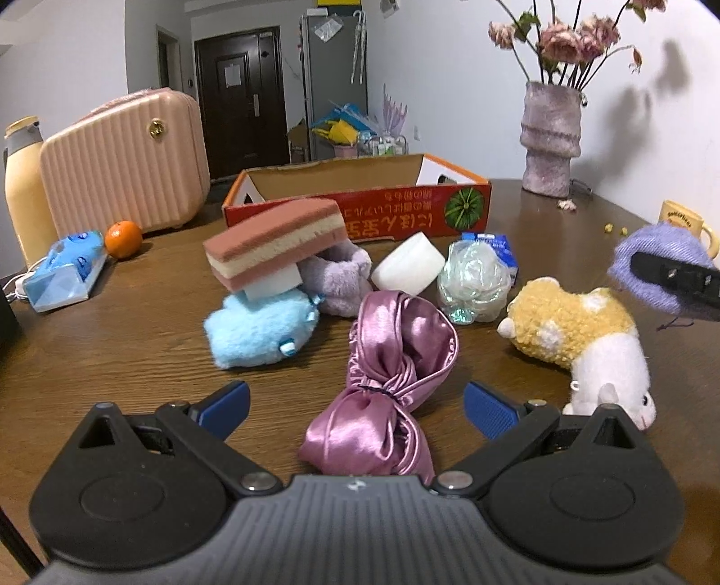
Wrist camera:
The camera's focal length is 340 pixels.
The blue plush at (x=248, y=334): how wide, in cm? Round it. about 5 cm
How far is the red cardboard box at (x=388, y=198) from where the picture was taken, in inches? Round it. about 15 in
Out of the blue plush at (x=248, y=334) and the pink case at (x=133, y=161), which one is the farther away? the pink case
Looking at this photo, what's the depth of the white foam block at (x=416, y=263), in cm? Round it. about 27 cm
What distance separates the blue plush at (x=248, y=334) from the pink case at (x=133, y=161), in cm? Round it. about 42 cm
